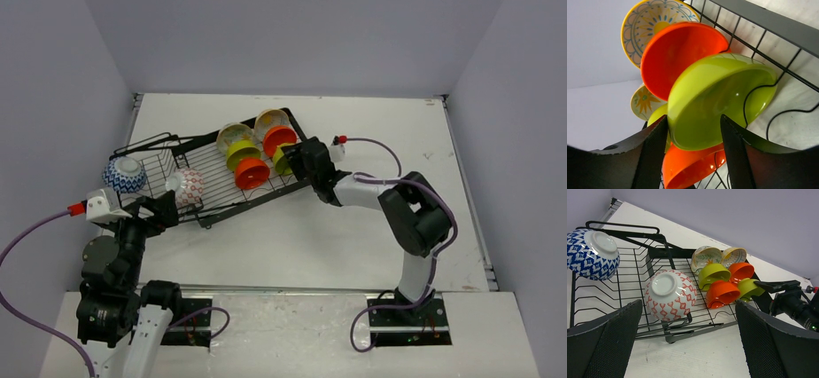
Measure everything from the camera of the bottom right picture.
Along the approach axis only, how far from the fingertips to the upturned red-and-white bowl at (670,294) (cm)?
9.5 centimeters
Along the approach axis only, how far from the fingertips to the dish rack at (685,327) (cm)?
6.8 centimeters
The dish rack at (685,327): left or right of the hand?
left
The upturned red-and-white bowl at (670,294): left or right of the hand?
left
